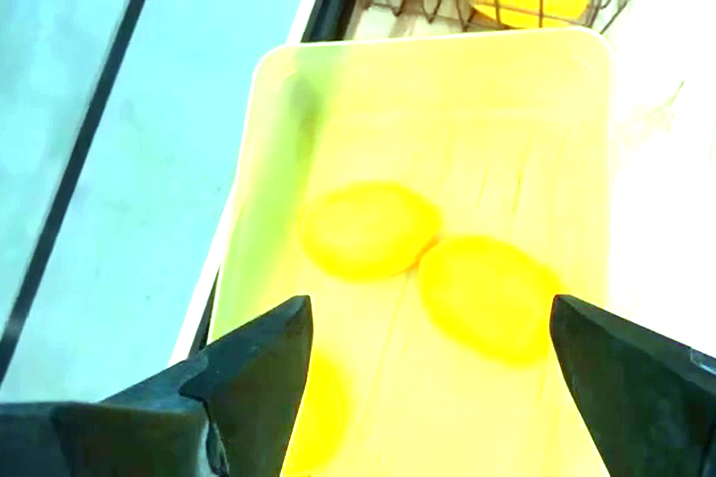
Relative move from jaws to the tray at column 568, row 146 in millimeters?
94 mm right, then 22 mm up, then 164 mm forward.

